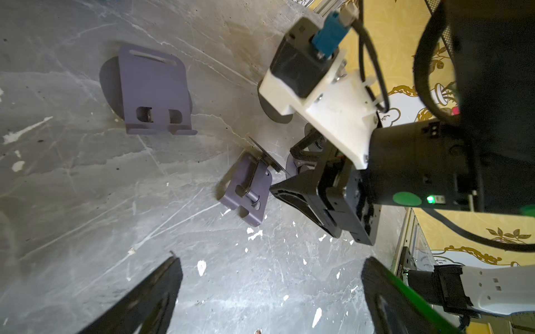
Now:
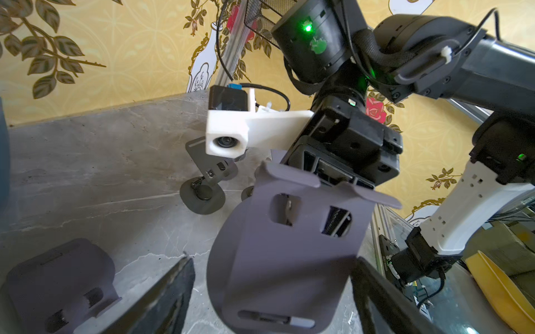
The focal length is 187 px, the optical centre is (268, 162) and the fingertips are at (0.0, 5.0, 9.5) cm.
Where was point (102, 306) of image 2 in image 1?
[179, 127]
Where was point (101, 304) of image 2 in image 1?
[179, 126]
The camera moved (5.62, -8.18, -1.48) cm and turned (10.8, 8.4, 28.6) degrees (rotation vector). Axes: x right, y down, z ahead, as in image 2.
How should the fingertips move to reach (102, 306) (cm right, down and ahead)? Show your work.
In image 1: (179, 127)
Lens distortion: small, but non-square pixels can throw off triangulation
Depth ~ 19.1 cm
Right of the camera ~ -17.0 cm
Down from the camera ~ 13.8 cm
Offset = (right, down, depth) - fingertips = (-17.0, 13.8, 19.1) - (0.0, 5.0, 9.5) = (-17.0, 8.8, 9.6) cm
Is that point where the fingertips would close? no
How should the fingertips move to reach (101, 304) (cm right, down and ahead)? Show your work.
In image 1: (179, 126)
Lens distortion: small, but non-square pixels can throw off triangulation
Depth ~ 19.2 cm
Right of the camera ~ -17.2 cm
Down from the camera ~ 13.8 cm
Offset = (right, down, depth) - fingertips = (-17.2, 13.8, 19.2) - (0.0, 5.0, 9.5) = (-17.2, 8.8, 9.7) cm
Is that point where the fingertips would close? no
